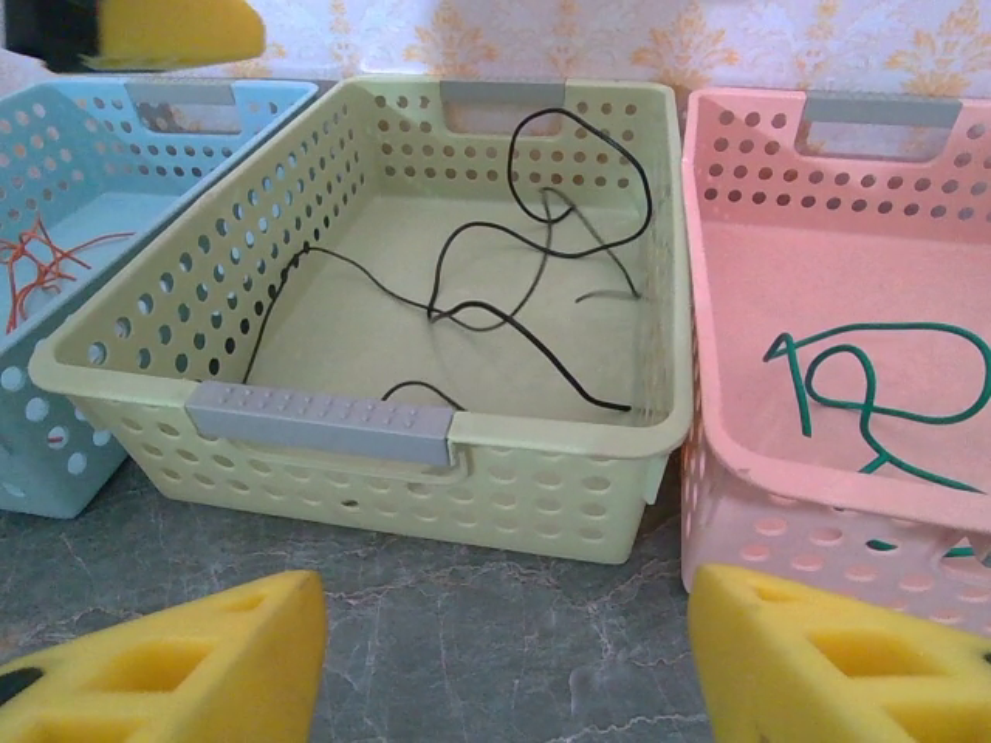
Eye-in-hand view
Suppose the image is mirrored so that its top and bottom trade places. Is the grey studded handle at 267,417 then on the right or left side?
Answer:
left
If you stood behind the camera looking the way it points, which hand would be on the side of the grey studded handle at 267,417: left or right?
Answer:
left
With x increasing rightward, is the step dx from the image centre to the pink basket at 810,243 positive?
Answer:
yes
